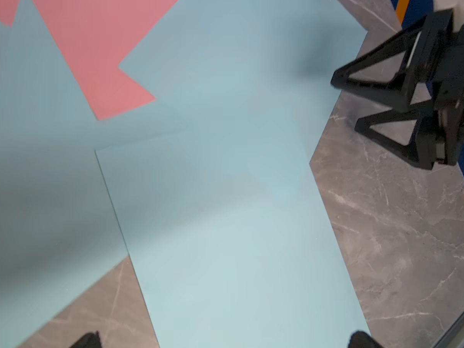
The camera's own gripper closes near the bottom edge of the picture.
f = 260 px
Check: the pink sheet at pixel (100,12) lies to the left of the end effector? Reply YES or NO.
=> YES
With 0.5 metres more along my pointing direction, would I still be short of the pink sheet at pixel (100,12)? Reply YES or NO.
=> NO
